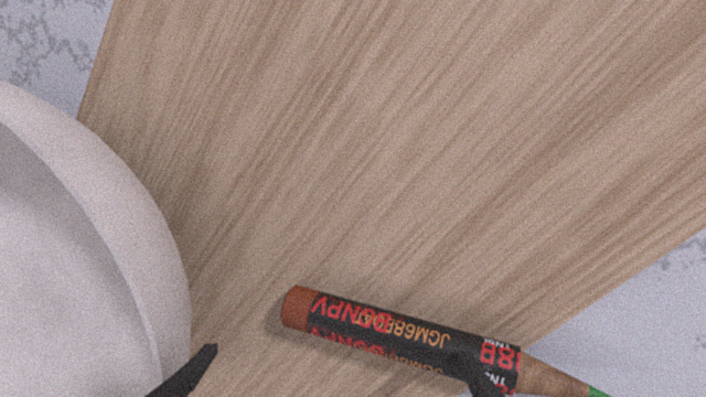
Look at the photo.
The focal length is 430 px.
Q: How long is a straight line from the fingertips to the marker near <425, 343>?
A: Around 3.3cm to the marker near <425, 343>.
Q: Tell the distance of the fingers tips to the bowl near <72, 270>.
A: 17.0cm from the fingertips.
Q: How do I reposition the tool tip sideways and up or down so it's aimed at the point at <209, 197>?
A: Shift 5.9cm left and 4.9cm up.
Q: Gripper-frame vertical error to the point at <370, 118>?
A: Around 8.3cm up, I think.
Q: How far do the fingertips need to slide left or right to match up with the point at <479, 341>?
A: Looks like 5.2cm right.
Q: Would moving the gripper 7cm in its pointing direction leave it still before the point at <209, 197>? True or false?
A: false
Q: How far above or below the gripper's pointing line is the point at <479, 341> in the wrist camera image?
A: Offset is 0.2cm up.
